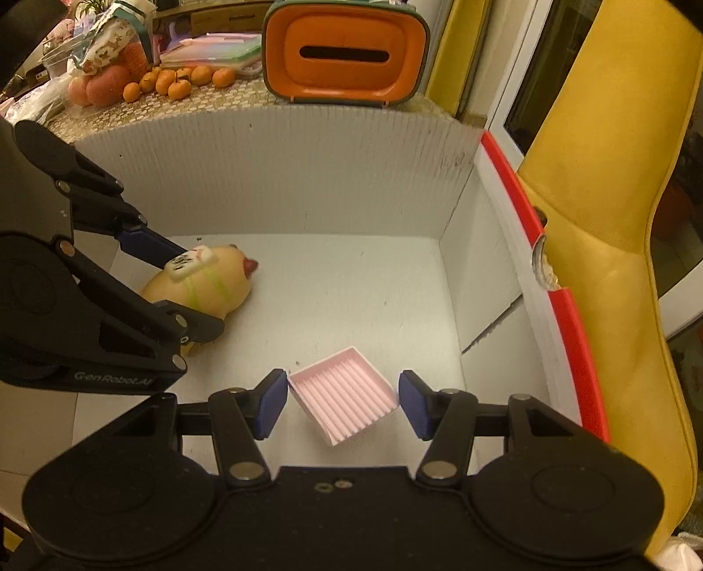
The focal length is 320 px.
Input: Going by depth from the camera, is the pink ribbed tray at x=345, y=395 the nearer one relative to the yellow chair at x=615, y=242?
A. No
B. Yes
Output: B
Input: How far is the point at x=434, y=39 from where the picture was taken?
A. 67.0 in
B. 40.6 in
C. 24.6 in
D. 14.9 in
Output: B
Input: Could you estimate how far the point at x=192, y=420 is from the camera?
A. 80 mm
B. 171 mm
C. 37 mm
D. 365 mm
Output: A
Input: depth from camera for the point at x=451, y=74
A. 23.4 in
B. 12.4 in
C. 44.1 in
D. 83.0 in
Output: C
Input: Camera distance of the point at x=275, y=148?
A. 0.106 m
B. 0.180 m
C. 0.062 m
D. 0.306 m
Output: B
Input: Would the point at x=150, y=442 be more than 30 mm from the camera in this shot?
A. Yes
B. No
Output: A
